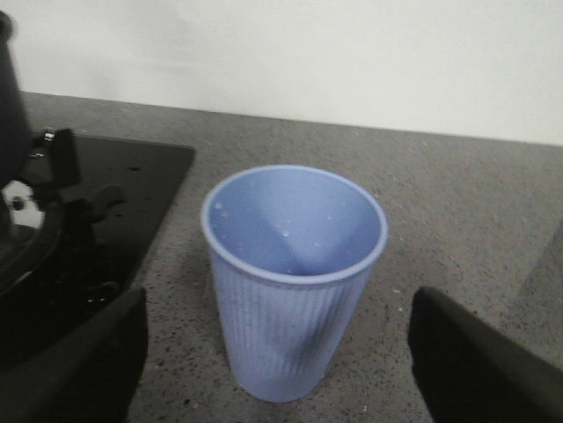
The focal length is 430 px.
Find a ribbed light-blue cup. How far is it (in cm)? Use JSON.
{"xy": [296, 233], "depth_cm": 24.5}
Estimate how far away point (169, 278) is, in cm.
30.5
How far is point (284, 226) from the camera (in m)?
0.24
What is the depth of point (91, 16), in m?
0.46
